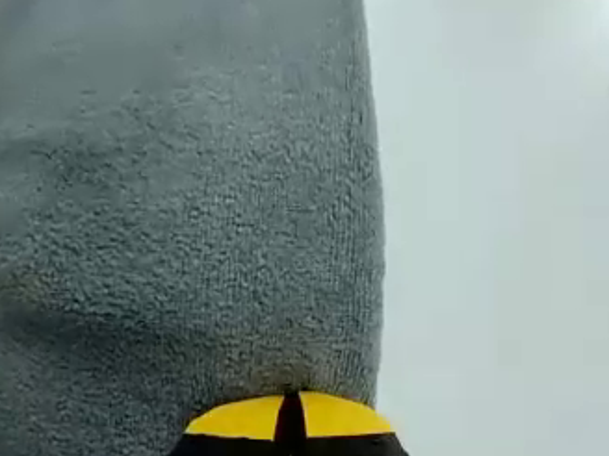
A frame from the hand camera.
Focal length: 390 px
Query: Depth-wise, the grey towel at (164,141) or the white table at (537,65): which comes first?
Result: The grey towel.
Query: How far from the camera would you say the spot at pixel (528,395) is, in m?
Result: 0.141 meters.
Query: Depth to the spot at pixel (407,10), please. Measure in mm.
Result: 179 millimeters.
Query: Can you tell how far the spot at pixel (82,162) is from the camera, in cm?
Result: 11.5 centimeters.
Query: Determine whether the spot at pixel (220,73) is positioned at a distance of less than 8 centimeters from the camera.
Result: No.
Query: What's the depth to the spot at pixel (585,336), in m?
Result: 0.155 meters.
